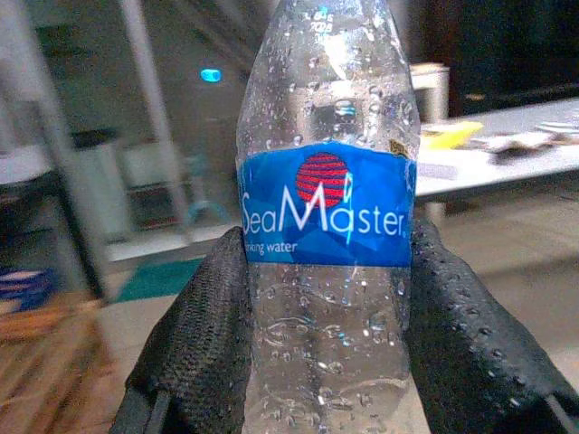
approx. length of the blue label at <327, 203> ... 3.9 cm
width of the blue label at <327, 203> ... 2.5 cm
